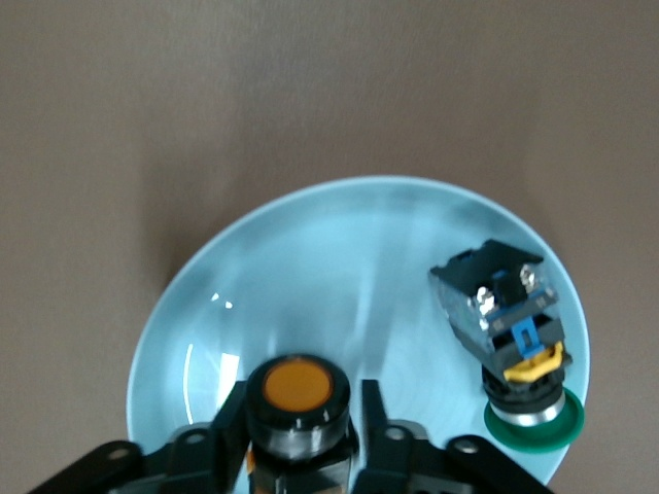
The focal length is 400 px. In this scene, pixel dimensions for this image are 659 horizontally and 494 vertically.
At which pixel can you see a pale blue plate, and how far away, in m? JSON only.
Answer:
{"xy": [310, 258], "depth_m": 0.154}

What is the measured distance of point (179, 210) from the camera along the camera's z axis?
0.146 metres

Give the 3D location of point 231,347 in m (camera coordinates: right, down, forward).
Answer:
(-0.041, 0.038, 0.159)

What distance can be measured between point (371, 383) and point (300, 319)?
0.123 ft

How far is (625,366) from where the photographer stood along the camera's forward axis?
19.1 cm

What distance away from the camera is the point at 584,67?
0.502ft

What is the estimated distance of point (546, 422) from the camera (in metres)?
0.152

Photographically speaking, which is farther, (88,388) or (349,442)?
(88,388)

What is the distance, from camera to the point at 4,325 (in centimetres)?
14.8

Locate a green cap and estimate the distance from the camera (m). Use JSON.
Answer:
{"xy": [557, 429], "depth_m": 0.151}

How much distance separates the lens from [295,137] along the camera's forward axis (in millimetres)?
146

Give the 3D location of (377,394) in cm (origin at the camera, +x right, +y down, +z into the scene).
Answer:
(1.6, 5.3, 14.6)

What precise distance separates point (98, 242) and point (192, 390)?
6.8 cm

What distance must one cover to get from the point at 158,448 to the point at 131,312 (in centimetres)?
5.5

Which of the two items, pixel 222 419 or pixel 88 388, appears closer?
pixel 222 419

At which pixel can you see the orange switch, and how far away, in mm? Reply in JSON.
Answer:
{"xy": [297, 389], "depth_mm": 132}

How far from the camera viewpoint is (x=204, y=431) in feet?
0.394

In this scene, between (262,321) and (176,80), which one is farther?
(262,321)

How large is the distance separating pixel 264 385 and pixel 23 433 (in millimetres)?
109

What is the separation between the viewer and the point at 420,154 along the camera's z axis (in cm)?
15.3
